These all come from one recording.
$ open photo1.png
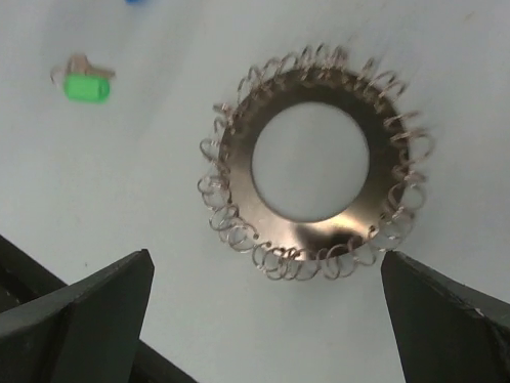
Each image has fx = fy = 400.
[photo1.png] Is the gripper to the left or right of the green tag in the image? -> Right.
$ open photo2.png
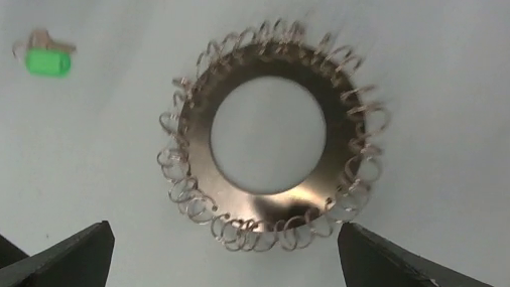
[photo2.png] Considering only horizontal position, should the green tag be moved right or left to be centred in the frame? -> Right.
